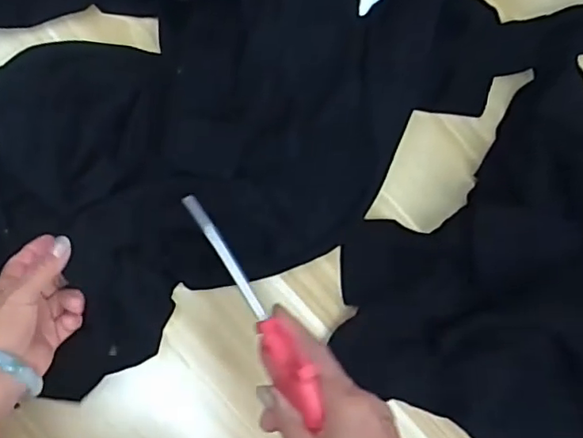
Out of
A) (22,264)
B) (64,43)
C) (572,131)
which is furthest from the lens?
(572,131)

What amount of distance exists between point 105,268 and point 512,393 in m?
0.410

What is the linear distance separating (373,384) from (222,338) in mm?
160

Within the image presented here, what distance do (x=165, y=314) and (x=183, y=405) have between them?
0.291 ft

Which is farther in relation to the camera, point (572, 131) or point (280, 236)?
point (572, 131)

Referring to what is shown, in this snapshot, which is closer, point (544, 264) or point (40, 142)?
point (40, 142)

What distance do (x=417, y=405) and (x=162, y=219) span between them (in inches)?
12.68

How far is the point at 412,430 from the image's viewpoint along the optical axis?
622mm

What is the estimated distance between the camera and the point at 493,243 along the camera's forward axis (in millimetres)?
585

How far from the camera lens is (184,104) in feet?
1.662

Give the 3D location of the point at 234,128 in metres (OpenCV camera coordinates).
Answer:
(-0.056, -0.083, 0.528)

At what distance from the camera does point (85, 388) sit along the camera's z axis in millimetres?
497

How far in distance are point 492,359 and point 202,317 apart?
0.920 feet

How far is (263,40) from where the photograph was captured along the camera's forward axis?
523 millimetres

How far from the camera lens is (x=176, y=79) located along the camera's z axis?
0.498 m

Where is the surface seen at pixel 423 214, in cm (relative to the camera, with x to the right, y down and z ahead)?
(12.9, -0.4, 64.0)

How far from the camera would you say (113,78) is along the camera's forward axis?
19.73 inches

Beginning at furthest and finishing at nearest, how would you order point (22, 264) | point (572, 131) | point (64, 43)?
point (572, 131) → point (64, 43) → point (22, 264)

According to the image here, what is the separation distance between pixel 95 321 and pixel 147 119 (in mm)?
192

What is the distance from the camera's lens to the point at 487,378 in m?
0.603

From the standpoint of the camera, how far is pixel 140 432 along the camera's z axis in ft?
1.692

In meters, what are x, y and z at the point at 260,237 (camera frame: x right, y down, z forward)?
(-0.036, 0.019, 0.570)

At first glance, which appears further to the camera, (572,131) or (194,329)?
(572,131)
